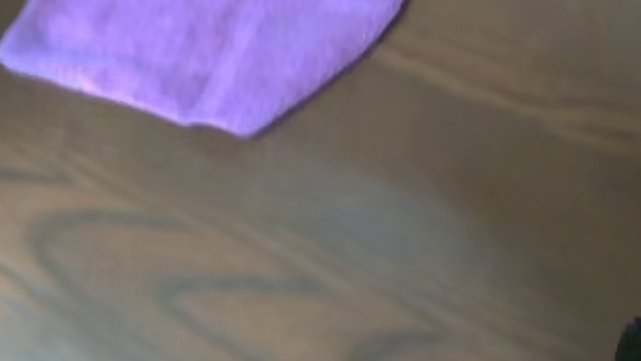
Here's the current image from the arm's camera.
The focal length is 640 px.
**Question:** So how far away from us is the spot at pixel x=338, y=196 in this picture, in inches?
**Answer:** 18.2 in

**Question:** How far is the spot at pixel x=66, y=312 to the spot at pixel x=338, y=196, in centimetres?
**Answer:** 19.9 cm

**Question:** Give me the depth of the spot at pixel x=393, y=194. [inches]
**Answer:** 18.3 in

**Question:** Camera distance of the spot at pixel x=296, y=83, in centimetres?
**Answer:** 48.3 cm

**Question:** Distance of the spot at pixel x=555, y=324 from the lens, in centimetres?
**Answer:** 43.6 cm

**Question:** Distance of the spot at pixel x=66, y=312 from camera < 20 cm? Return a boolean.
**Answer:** False

